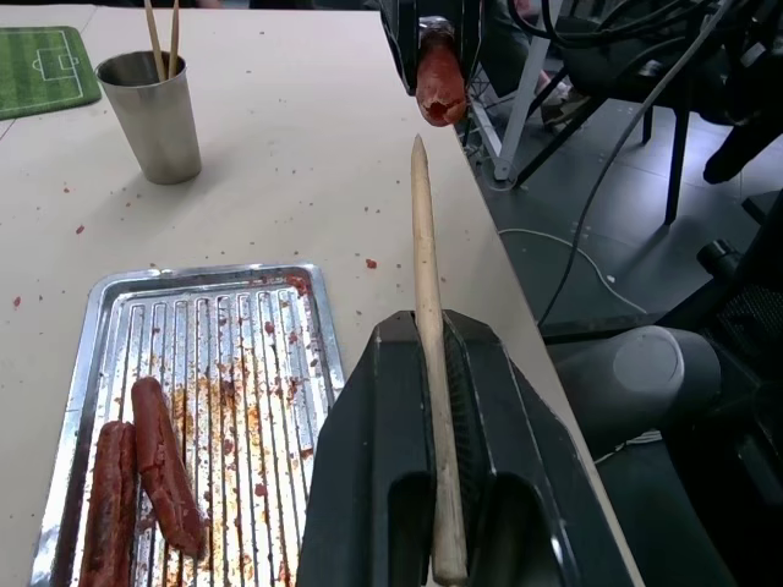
The breadth of the cup at <151, 116> is about fifty-five millimetres.
The sausage at <439, 86> sits one hundred forty-seven millimetres from the camera.
Between the sausage at <439, 86> and the cup at <151, 116>, the distance is two hundred eighty millimetres.
Between the cup at <151, 116> and the skewer at <425, 245>, the one lying at greater depth is the cup.
